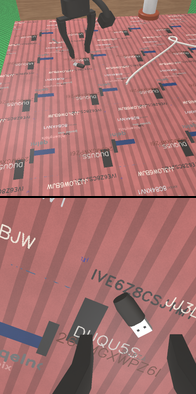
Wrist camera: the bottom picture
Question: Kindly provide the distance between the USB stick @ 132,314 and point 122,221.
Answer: 6.2 cm

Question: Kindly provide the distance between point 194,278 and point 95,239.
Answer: 7.0 cm

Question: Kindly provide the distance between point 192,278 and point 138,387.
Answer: 10.5 cm

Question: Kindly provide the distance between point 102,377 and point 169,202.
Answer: 14.4 cm

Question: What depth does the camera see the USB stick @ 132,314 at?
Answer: 19.2 cm

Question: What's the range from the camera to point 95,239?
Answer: 18.0 cm

